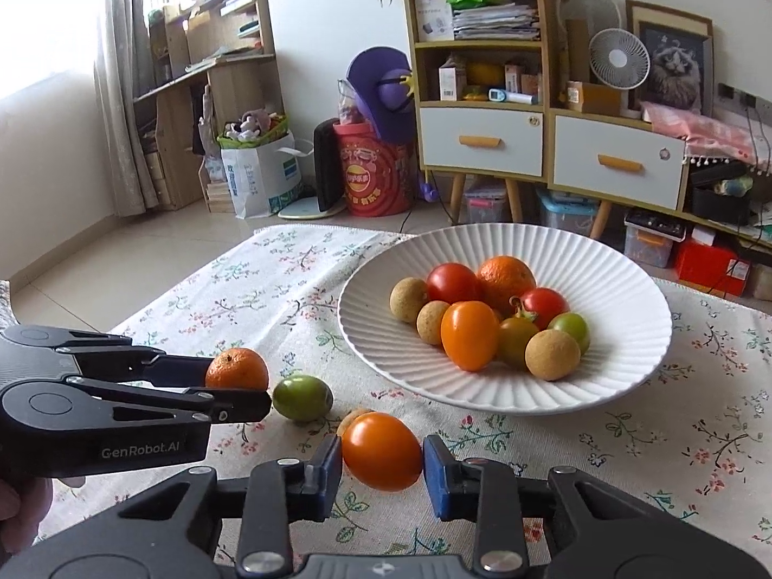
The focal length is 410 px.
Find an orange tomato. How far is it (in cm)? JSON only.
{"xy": [382, 450], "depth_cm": 13.5}
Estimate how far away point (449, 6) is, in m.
0.797
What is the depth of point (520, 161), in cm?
98.2
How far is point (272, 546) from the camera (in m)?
0.060
